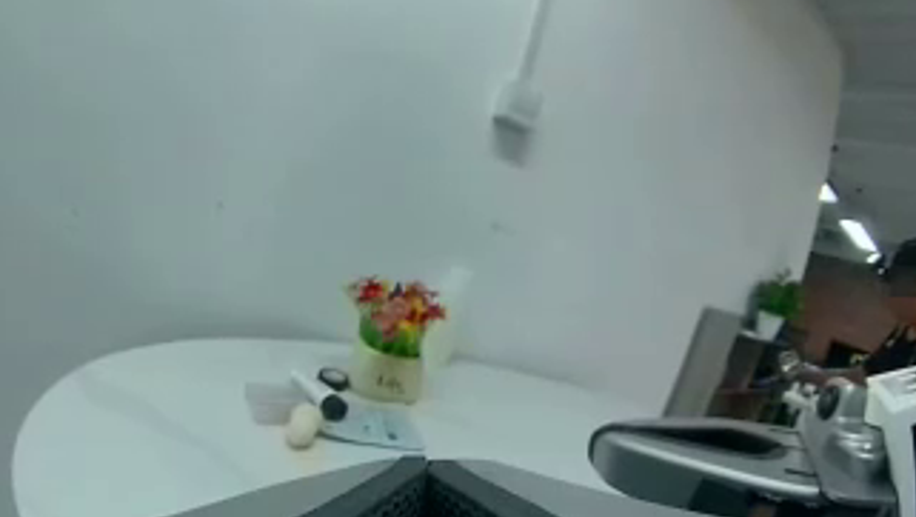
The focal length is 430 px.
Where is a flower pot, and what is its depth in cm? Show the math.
Pixel: (389, 381)
Endpoints: (353, 368), (421, 386)
Apparent size = sqrt((421 - 353)^2 + (386 - 368)^2) = 70 px
Physical size: about 11.4 cm
Depth = focal length * physical size / apparent size = 430 * 11.4 / 70 = 70.0 cm
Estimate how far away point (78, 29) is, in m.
0.56
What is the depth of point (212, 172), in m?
0.69
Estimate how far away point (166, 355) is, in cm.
57.8
